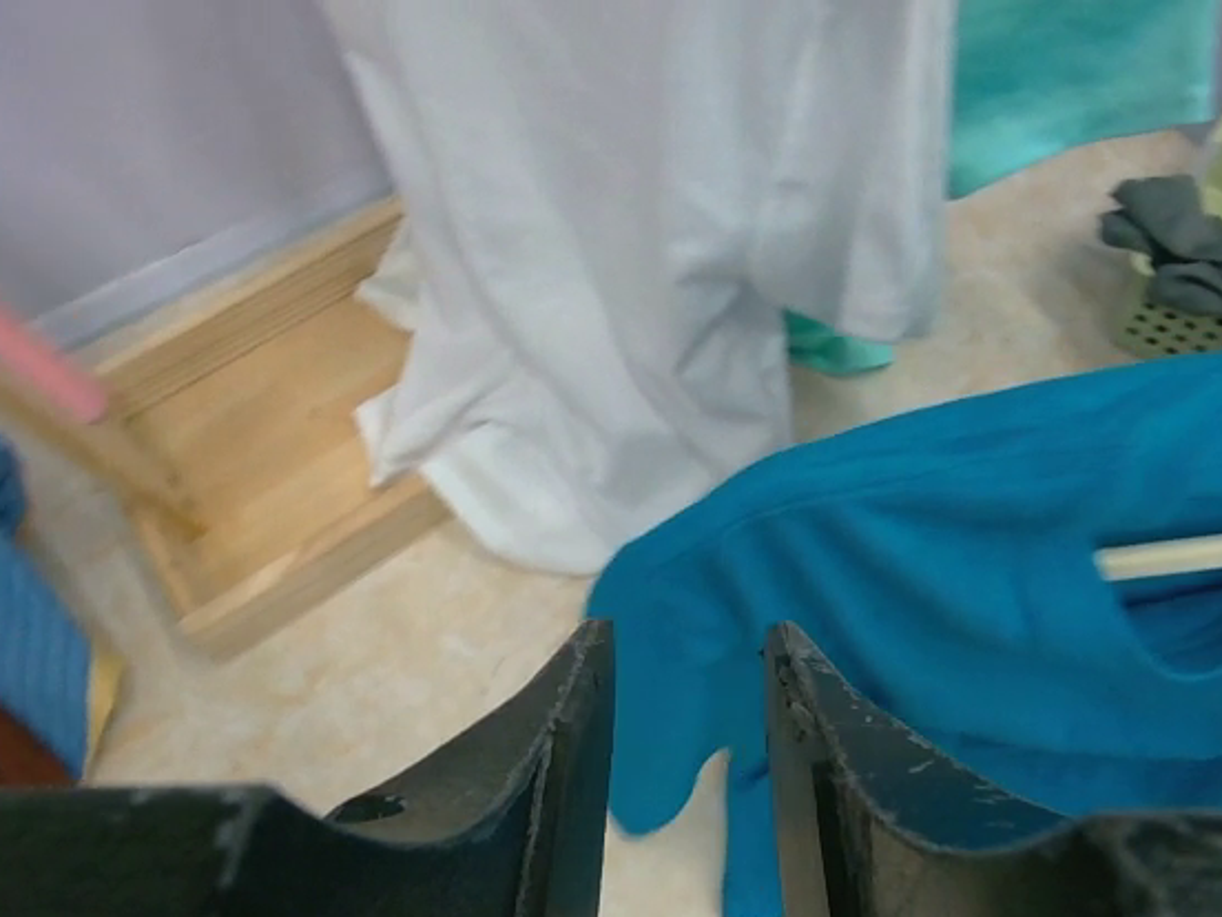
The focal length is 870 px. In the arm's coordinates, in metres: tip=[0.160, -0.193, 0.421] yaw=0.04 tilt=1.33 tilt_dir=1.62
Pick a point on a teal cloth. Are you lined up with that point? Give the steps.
Teal cloth: pixel (1057, 76)
Where the gripper would land, going straight down: (724, 863)
Error right in the picture ≈ 0.159 m
Error up in the picture ≈ 0.308 m
Picture right, in the arm's axes = (cos(yaw), sin(yaw)) = (cos(0.04), sin(0.04)) = (0.999, 0.040)
Picture up, in the arm's axes = (-sin(yaw), cos(yaw)) = (-0.040, 0.999)
Move = error right × picture right + error up × picture up = 0.159 × (0.999, 0.040) + 0.308 × (-0.040, 0.999) = (0.147, 0.314) m
Goal = tip + move = (0.160, -0.193) + (0.147, 0.314) = (0.307, 0.121) m
Distance to move = √(0.147² + 0.314²) = 0.347 m
Lined up (within 0.02 m)? 0.347 ≥ 0.02, so no
